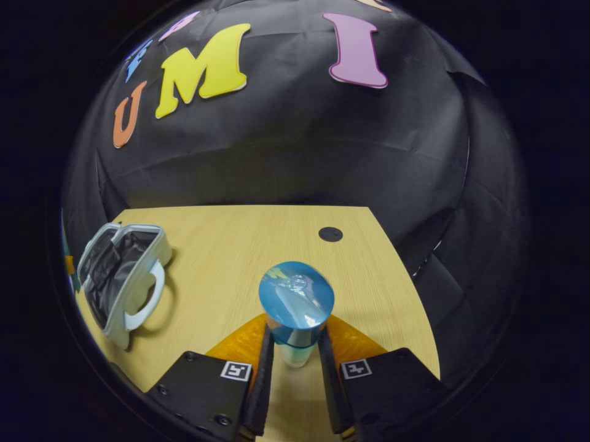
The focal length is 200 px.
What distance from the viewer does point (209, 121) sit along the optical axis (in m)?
0.430

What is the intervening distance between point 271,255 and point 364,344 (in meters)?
0.313

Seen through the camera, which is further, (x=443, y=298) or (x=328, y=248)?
(x=443, y=298)

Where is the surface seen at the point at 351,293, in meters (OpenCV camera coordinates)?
(0.094, 0.137, 0.294)

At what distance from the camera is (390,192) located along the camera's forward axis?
0.529 meters

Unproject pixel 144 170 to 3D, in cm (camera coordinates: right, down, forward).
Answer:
(-57.0, -21.9, 54.1)

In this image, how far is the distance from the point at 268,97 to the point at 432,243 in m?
0.808

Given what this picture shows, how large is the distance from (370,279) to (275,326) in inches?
11.32

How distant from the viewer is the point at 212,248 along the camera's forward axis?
1.313 feet

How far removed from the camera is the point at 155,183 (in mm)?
564

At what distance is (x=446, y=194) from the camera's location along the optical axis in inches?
20.33

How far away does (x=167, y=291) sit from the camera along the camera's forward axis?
28.6 cm

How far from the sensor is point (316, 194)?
55.2cm

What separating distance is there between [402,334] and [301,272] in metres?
0.258

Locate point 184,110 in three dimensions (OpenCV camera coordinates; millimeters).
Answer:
(-326, -369, 411)

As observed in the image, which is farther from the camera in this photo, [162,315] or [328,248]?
[328,248]

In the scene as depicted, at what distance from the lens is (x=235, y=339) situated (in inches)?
3.63

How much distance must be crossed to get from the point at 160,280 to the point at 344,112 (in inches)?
22.52

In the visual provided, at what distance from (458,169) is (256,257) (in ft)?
2.310

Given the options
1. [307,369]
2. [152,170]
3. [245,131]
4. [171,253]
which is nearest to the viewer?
[307,369]

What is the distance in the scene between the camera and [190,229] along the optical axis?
0.462 m

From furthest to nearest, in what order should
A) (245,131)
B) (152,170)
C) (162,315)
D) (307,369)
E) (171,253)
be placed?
(152,170), (245,131), (171,253), (162,315), (307,369)
